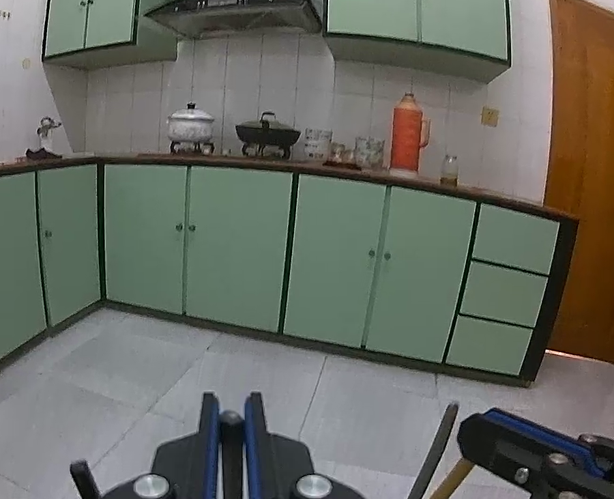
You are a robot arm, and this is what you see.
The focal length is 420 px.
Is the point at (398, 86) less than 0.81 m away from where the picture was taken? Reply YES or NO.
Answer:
NO.
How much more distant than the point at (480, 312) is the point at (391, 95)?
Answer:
Roughly 0.41 m.
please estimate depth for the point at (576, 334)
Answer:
Roughly 2.08 m.
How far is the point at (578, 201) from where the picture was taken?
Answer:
Roughly 1.94 m.
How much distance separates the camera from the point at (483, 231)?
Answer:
Roughly 1.56 m.
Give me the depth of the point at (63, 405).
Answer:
Roughly 1.15 m.
